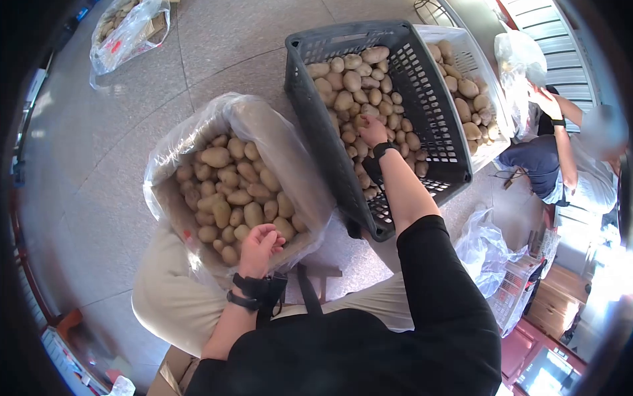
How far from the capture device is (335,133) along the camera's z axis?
14.01 inches

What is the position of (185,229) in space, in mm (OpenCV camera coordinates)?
(-340, 78, 447)

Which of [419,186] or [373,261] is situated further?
[373,261]

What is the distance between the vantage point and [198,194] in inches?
19.83

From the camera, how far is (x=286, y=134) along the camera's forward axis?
50.5cm

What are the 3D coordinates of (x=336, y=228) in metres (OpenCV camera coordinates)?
(0.067, 0.102, 0.687)

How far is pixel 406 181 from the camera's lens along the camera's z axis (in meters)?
0.328

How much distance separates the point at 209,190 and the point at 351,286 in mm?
624

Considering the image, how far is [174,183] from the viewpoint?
476mm

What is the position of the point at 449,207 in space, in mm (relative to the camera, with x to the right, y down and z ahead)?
(586, 39, 768)

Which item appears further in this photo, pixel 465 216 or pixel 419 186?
pixel 465 216

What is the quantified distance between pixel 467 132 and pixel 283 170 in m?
0.559

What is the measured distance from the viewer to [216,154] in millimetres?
472

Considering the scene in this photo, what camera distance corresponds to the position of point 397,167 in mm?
354

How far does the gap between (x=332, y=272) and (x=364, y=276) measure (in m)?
0.155

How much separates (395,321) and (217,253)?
0.478m

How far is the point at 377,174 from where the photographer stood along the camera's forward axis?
0.422 metres

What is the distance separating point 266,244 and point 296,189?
0.155 meters

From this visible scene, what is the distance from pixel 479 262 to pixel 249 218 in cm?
98.8

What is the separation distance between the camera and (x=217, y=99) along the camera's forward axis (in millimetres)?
408
